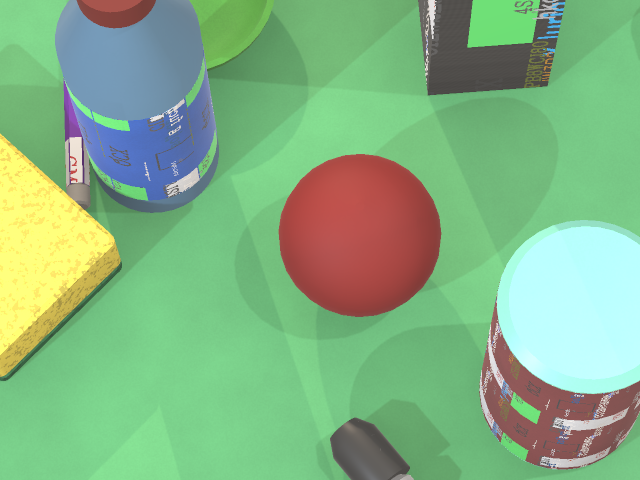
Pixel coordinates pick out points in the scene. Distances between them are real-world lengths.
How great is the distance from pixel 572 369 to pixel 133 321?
218 millimetres

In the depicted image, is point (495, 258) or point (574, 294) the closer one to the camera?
point (574, 294)

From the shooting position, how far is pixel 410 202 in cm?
82.8

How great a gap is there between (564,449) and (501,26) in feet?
0.571

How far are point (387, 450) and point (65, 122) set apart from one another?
0.204m

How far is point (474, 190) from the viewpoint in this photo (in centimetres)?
89.3

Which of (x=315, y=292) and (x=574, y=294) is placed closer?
(x=574, y=294)

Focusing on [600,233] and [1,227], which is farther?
[1,227]

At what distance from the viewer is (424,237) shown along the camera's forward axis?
830 mm

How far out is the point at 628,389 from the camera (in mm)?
745

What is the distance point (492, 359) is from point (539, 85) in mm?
167

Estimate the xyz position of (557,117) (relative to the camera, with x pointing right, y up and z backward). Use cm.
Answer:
(10.3, 5.3, -90.4)

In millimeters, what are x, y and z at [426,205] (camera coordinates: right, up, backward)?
(43, 14, -835)

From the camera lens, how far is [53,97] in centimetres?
91.2

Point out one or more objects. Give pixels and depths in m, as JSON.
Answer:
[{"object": "can", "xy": [565, 346], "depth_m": 0.741}]

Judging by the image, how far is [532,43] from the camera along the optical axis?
866 mm

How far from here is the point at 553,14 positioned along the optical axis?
842 mm

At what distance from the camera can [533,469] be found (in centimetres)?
85.1
